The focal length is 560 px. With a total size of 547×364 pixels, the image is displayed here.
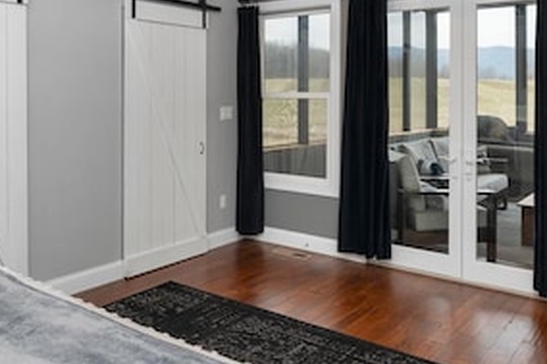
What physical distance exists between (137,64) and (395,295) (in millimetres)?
2498

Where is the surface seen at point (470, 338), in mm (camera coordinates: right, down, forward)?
(1105, 864, 3551)

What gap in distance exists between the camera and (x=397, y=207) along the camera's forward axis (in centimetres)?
478

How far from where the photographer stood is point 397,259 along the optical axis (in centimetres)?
477

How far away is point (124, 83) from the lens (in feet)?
13.3

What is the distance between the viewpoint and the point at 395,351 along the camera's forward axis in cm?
331

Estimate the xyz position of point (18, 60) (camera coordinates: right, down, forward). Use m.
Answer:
(-1.61, -0.76, 3.31)

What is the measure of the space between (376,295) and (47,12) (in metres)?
2.97

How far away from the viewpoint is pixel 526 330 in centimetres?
369

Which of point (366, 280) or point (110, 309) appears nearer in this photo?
point (110, 309)

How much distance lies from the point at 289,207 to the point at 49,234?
2.27m

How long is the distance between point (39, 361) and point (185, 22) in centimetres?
359

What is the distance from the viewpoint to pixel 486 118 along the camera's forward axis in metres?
4.27

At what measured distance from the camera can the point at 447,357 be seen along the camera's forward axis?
330cm

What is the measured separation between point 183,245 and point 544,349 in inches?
103

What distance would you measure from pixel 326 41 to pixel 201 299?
2411mm

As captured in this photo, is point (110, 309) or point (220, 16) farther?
point (220, 16)

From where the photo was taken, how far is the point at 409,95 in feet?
14.9

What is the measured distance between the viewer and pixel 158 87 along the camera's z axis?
435 centimetres

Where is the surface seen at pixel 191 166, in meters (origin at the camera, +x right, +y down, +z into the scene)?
(-0.71, -0.14, 4.78)

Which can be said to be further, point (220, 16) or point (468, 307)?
point (220, 16)
